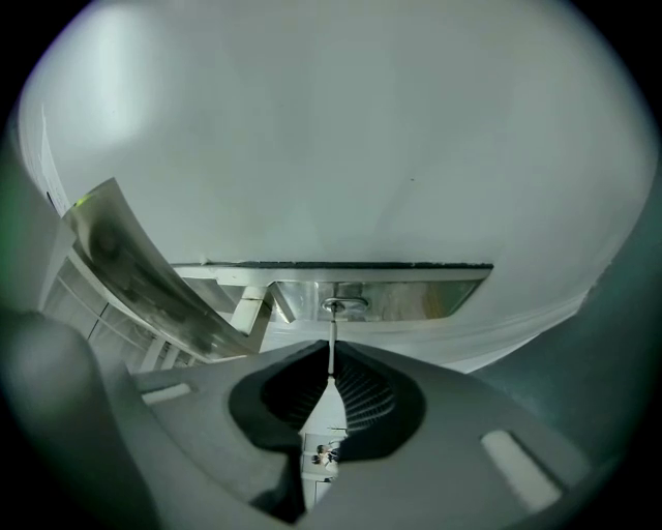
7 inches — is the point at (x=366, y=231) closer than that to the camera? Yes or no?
yes

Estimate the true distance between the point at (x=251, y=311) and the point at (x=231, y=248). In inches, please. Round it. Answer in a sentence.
Going straight from the point at (x=251, y=311) to the point at (x=231, y=248) covers 2 inches.

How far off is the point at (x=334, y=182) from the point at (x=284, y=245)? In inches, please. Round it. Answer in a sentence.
The 3D distance between the point at (x=284, y=245) and the point at (x=334, y=182) comes to 2 inches.

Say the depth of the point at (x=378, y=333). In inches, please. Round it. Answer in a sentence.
From the look of it, the point at (x=378, y=333) is 7 inches from the camera.

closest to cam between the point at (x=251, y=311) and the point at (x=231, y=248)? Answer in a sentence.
Of the point at (x=251, y=311) and the point at (x=231, y=248), the camera is closer to the point at (x=231, y=248).

